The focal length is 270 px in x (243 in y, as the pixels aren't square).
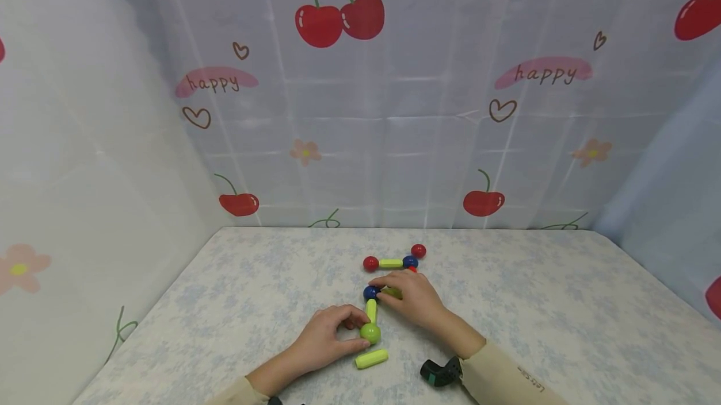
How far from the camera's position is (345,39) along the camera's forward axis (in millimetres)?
472

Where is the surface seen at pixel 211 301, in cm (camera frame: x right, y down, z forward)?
(-29.5, 21.8, 54.1)

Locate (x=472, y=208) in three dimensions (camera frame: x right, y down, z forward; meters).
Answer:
(0.280, 0.016, 0.683)

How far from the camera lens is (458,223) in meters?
0.711

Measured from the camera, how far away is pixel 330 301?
1.745 ft

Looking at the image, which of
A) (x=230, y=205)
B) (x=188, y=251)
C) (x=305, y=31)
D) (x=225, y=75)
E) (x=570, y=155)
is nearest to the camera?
(x=305, y=31)

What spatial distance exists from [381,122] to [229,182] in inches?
15.73

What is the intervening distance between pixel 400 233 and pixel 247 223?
414 mm

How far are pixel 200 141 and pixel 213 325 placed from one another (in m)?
0.419

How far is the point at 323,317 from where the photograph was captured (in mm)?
436

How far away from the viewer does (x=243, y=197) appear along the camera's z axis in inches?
27.50

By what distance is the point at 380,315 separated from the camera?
503mm

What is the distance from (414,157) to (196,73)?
46.6cm

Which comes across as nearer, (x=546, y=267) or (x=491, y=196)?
(x=546, y=267)

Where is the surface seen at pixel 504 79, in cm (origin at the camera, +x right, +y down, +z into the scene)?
(26.2, -25.0, 50.1)

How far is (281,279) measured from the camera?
1.929 ft

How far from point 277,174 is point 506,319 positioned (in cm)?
57.2

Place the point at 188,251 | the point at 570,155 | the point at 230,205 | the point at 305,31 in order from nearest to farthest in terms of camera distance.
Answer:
1. the point at 305,31
2. the point at 570,155
3. the point at 188,251
4. the point at 230,205

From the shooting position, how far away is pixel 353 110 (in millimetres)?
550

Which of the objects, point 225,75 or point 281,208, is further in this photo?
point 281,208

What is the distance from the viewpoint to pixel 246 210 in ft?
2.386

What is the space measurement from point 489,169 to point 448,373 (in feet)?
1.496
